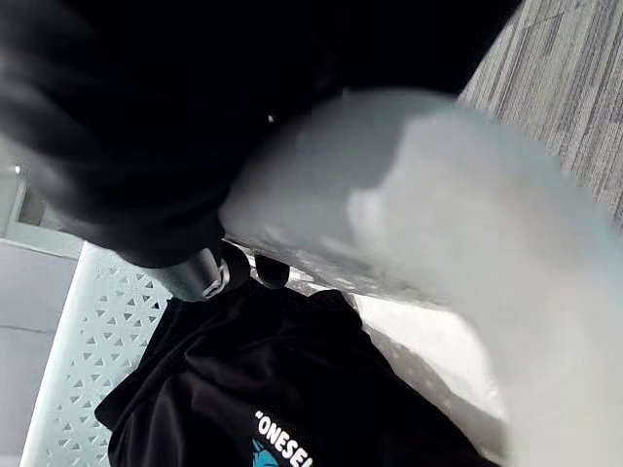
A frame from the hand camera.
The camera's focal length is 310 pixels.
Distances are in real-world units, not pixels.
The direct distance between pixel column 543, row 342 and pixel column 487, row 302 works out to 1.3 centimetres.
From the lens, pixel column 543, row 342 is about 6.5 centimetres away.
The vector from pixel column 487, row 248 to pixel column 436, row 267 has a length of 1.1 centimetres.
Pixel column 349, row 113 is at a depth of 6.5 centimetres.
